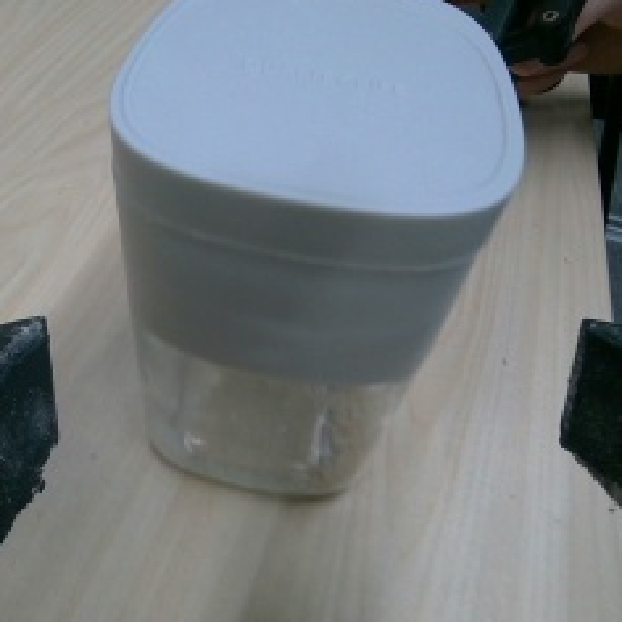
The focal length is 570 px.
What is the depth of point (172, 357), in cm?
12.8
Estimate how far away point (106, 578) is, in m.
0.153
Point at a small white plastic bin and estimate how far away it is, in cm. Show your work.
Location: (307, 296)
Endpoints: (125, 242), (480, 242)
Apparent size = 480 - 125 = 355 px
Physical size ~ 6.6 cm
Depth = focal length * physical size / apparent size = 570 * 6.6 / 355 = 10.6 cm
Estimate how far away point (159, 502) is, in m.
0.168
